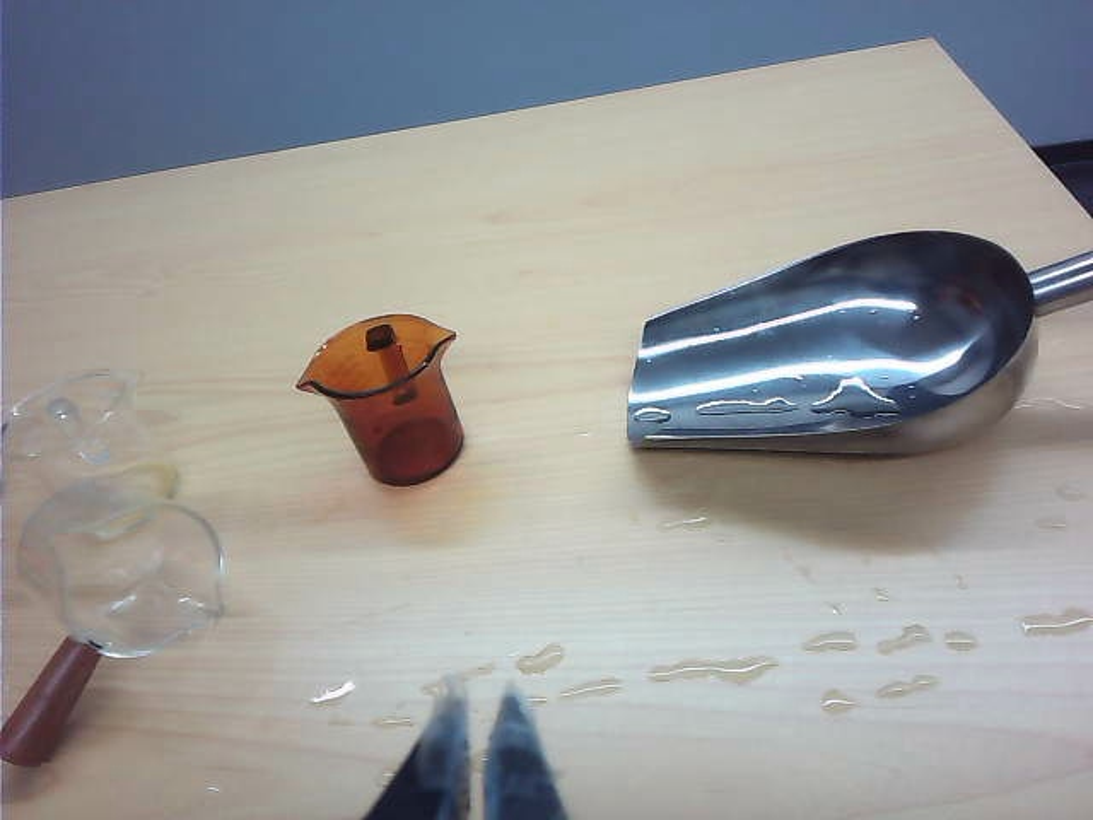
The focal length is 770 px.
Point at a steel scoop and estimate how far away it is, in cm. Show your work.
Pixel: (837, 351)
Endpoints: (639, 343), (1037, 343)
Span in pixels = 1037 − 639 = 398 px
Real span ≈ 16.5 cm
Depth = focal length × real span ÷ span in pixels = 770 × 16.5 ÷ 398 = 31.9 cm
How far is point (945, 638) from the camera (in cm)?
26.5
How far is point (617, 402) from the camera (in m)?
0.384
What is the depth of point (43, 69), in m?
0.694
